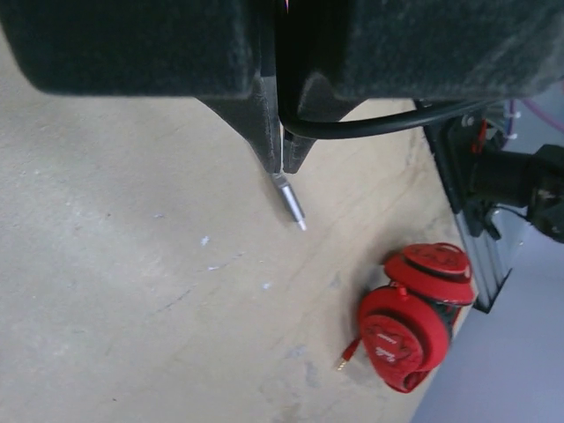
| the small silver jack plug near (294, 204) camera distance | 0.283 meters. |
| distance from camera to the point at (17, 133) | 0.170 meters. |
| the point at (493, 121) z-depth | 0.473 meters. |
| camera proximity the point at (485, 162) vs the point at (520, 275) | The point at (485, 162). |
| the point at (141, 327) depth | 0.235 meters. |
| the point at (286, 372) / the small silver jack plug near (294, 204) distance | 0.158 meters. |
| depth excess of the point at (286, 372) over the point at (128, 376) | 0.103 meters. |
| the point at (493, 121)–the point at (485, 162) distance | 0.067 meters. |
